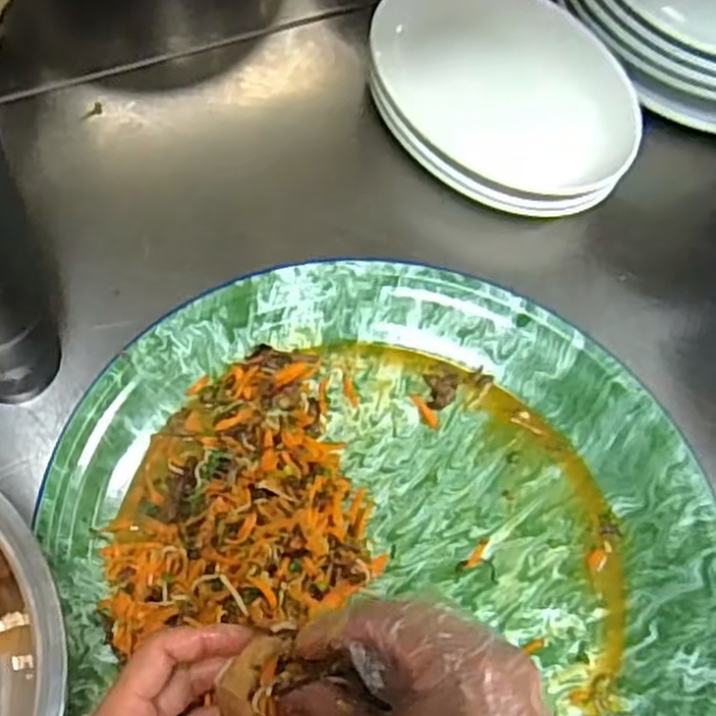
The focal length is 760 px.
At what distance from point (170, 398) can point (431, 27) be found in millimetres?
410

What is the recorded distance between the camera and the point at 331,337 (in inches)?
24.26

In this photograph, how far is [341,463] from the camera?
21.83 inches

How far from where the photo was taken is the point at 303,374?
58.0cm

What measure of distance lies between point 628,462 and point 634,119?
0.289m

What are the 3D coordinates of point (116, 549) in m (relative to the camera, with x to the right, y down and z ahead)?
(-0.166, 0.133, 0.491)

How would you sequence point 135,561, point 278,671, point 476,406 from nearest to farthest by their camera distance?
point 278,671 → point 135,561 → point 476,406

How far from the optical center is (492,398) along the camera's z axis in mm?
612

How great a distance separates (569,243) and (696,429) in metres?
0.189

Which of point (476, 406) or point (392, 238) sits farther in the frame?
point (392, 238)

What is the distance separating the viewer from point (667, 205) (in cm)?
74.4

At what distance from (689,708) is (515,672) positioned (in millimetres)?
255

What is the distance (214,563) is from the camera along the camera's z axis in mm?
464

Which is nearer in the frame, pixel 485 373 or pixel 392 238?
pixel 485 373

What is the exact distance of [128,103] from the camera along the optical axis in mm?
738

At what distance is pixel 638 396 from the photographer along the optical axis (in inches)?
23.14

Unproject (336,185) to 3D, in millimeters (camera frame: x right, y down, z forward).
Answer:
(-26, -144, 709)

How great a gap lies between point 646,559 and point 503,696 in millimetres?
305

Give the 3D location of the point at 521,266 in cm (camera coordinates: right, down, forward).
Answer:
(13.0, -6.9, 71.5)

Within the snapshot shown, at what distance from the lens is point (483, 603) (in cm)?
52.0

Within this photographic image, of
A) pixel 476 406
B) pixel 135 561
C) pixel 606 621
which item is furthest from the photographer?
pixel 476 406

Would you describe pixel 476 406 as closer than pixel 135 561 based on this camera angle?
No

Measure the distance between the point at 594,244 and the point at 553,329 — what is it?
158 mm
